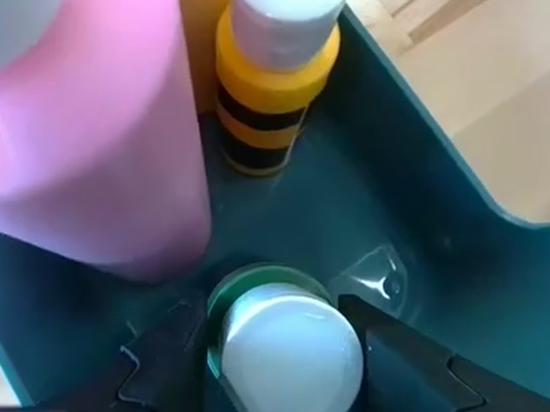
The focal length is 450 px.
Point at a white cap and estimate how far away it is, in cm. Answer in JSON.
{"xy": [290, 344], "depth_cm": 7.9}
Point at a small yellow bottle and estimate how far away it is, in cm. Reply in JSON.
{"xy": [275, 46], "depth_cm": 10.6}
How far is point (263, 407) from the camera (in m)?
0.080
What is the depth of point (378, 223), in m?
0.188
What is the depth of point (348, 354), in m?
0.079
